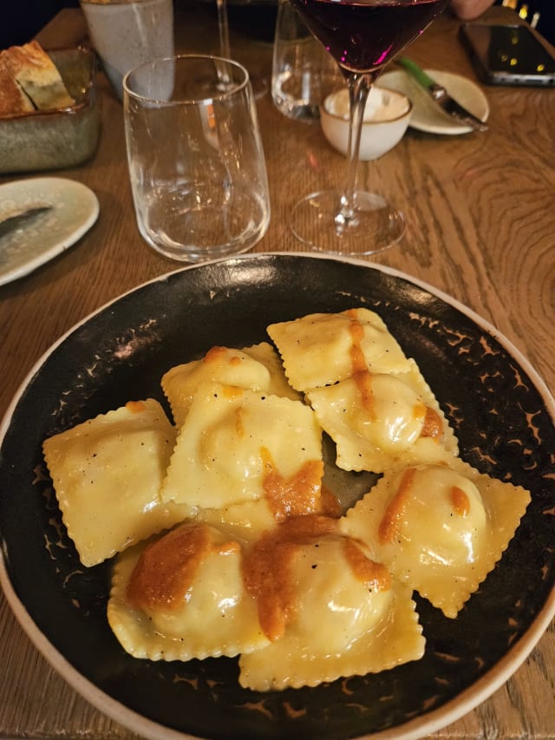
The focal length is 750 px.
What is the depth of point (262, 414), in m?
0.386
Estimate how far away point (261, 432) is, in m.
0.378
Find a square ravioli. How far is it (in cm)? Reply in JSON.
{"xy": [438, 528], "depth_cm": 34.8}
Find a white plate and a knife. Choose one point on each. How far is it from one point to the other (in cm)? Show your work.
White plate: pixel (431, 108), depth ≈ 62.6 cm
Knife: pixel (442, 96), depth ≈ 60.8 cm
Gap across the image ≈ 0.6 cm
Depth gap = 62.6 - 60.8 = 1.8 cm
Total distance = √(gap across the image² + depth gap²) = √(0.6² + 1.8²) = 1.9 cm
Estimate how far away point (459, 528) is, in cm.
34.8
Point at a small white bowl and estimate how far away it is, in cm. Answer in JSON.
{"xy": [374, 122], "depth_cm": 53.7}
